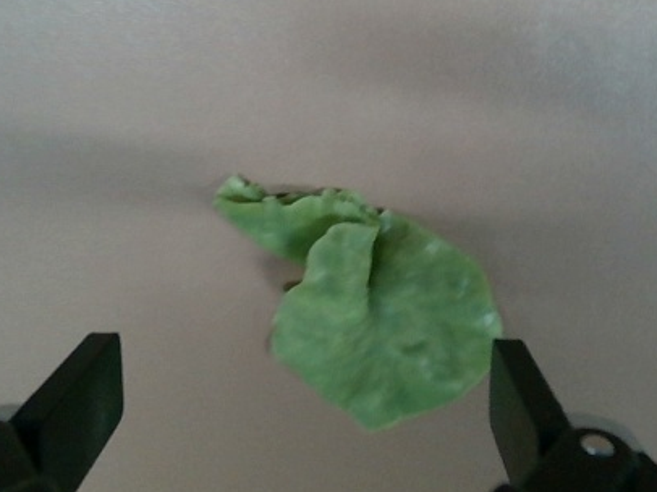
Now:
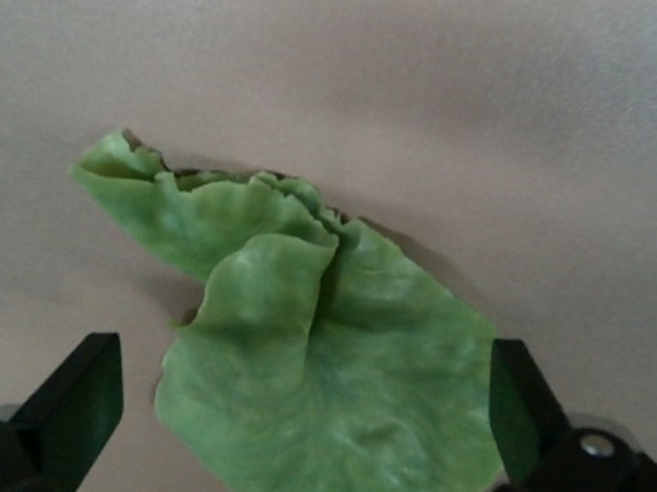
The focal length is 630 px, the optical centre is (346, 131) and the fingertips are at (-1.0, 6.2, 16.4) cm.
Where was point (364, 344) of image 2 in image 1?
[402, 288]
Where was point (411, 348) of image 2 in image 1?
[432, 286]
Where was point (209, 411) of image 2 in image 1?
[309, 345]
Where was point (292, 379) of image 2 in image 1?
[359, 316]
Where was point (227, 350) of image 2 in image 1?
[316, 305]
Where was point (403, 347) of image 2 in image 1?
[427, 286]
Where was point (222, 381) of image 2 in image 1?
[315, 324]
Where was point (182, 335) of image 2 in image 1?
[285, 299]
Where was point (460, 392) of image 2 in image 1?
[464, 311]
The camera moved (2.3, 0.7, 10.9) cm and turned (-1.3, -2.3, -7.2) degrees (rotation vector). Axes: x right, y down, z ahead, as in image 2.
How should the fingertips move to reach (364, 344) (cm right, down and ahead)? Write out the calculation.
Match in image 1: (402, 288)
Lens distortion: small
Without the rotation = (402, 288) rotated by (1.3, 2.3, 7.2) degrees = (408, 281)
Shift in y = 281 - 344 = -63 px
Pixels from centre = 281 - 131 = 150 px
Depth = (focal length * move down - pixels from centre * move ahead) / shift = (630 * 0.7 - 150 * 10.9) / (-63) = (441 - 1635) / (-63) = -1194 / (-63) = 19.0 cm
Right of the camera = (x - centre x) * depth / focal length = (364 - 346) * 19.0 / 630 = 0.5 cm
Down from the camera = (y - centre y) * depth / focal length = (344 - 131) * 19.0 / 630 = 6.4 cm
Offset = (right, down, depth) - fingertips = (0.5, 6.4, 19.0) - (-1.0, 6.2, 16.4) = (1.5, 0.2, 2.6) cm
If I closed now, would that point be between the fingertips? no
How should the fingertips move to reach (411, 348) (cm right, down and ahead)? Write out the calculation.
Match in image 1: (432, 286)
Lens distortion: small
Without the rotation = (432, 286) rotated by (1.3, 2.3, 7.2) degrees = (438, 283)
Shift in y = 283 - 348 = -65 px
Pixels from centre = 283 - 131 = 152 px
Depth = (focal length * move down - pixels from centre * move ahead) / shift = (630 * 0.7 - 152 * 10.9) / (-65) = (441 - 1656.8) / (-65) = -1215.8 / (-65) = 18.7 cm
Right of the camera = (x - centre x) * depth / focal length = (411 - 346) * 18.7 / 630 = 1.9 cm
Down from the camera = (y - centre y) * depth / focal length = (348 - 131) * 18.7 / 630 = 6.4 cm
Offset = (right, down, depth) - fingertips = (1.9, 6.4, 18.7) - (-1.0, 6.2, 16.4) = (2.9, 0.2, 2.3) cm
If I closed now, would that point be between the fingertips? no
